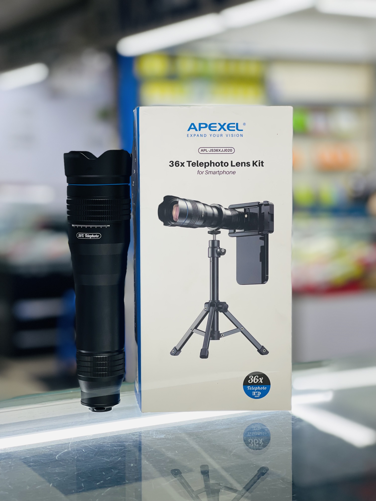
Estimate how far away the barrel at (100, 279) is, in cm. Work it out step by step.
Edge pixels: (100, 154), (100, 411)
True size ≈ 17.2 cm
Size in the image = 411 - 154 = 257 px
Focal length ≈ 930 px
Depth = focal length × true size / size in the image = 930 × 17.2 / 257 = 62.2 cm
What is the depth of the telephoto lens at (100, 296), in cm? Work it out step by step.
Edge pixels: (100, 154), (100, 411)
True size ≈ 17.2 cm
Size in the image = 411 - 154 = 257 px
Depth = focal length × true size / size in the image = 930 × 17.2 / 257 = 62.2 cm
